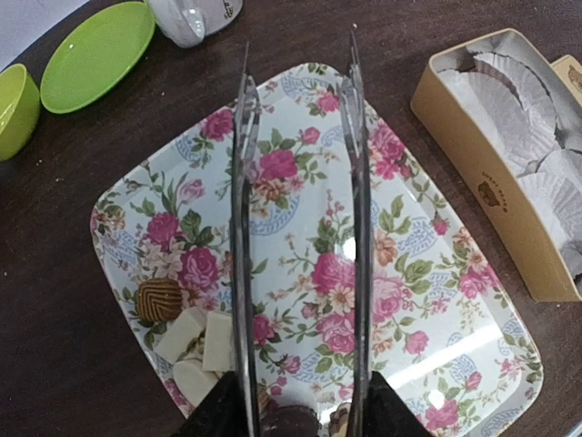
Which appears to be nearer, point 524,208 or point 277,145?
point 524,208

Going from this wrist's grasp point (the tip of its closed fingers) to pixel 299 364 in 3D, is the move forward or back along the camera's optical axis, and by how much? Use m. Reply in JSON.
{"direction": "forward", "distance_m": 0.083}

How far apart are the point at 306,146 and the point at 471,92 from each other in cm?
14.6

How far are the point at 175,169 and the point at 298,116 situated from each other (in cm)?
9.6

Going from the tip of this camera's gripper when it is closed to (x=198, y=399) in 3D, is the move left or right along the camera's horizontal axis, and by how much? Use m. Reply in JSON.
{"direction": "left", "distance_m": 0.063}

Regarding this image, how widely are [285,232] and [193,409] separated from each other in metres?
0.131

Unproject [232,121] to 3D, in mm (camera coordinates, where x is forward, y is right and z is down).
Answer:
(207, -48, -75)

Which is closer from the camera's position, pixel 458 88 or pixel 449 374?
pixel 449 374

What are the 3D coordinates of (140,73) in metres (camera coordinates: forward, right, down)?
(0.240, -0.151, -0.146)

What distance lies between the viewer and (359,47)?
0.229 meters

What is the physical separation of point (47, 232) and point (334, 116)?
266 mm

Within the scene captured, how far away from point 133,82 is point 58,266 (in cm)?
18.0

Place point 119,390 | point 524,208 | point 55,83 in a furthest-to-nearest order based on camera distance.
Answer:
1. point 55,83
2. point 119,390
3. point 524,208

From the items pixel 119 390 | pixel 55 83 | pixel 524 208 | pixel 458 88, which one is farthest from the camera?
pixel 55 83

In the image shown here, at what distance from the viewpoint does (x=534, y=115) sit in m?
0.194

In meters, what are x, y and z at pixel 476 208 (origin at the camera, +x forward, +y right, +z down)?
(0.195, 0.128, -0.014)

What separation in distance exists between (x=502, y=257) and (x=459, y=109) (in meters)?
0.108

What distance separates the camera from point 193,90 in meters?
0.229

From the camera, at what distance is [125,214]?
8.00 inches

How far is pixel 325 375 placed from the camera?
0.568 ft

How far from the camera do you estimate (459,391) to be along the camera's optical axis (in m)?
0.165

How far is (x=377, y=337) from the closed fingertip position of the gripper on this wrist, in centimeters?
9.7

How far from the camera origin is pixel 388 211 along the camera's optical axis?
192 mm

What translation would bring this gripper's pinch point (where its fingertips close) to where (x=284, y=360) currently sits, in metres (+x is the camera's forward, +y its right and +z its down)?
(0.084, -0.010, 0.029)

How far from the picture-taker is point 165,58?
0.241m

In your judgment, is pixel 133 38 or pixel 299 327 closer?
pixel 299 327

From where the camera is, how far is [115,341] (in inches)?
7.53
